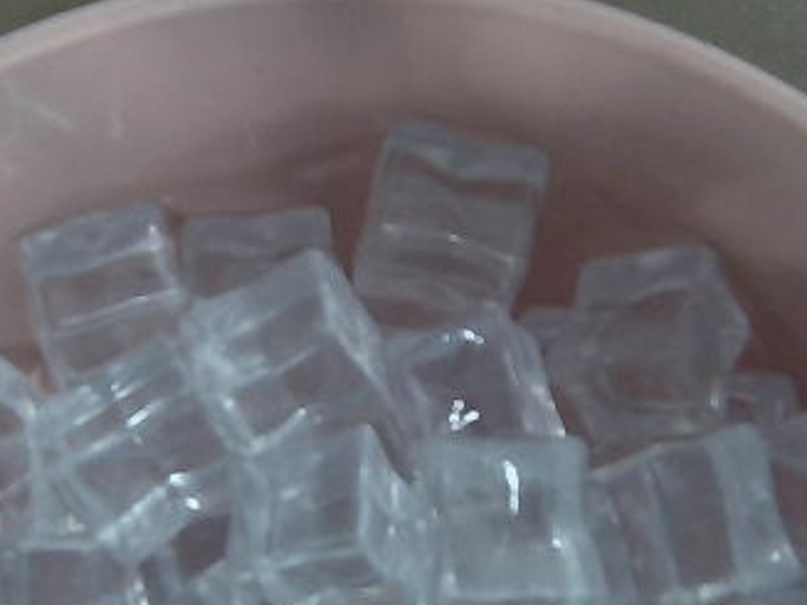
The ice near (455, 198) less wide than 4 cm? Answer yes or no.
Yes.

